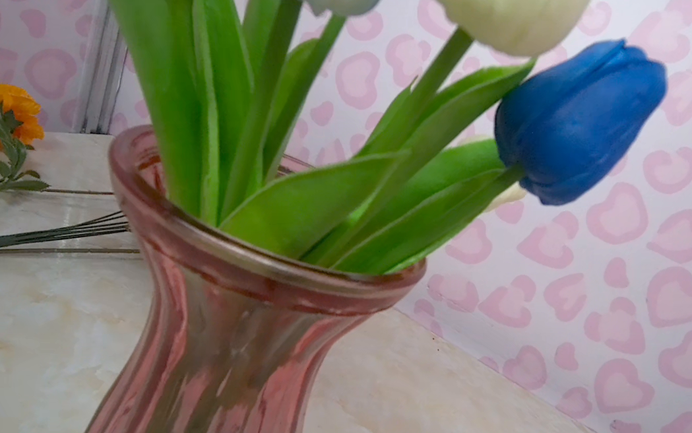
When the spot at 599,59 and the spot at 650,135 are compared by distance to the camera, the closer is the spot at 599,59.
Of the spot at 528,230 and the spot at 170,257, the more remote from the camera is the spot at 528,230.
The camera sees the spot at 679,86 at a depth of 18.7in.
The z-distance from the camera to the spot at 266,224 is 4.4in.
Seen from the camera, the spot at 187,168 lies at a depth of 5.2in.
The 3D distance between the spot at 679,86 and the spot at 528,230 comes to 9.3in.
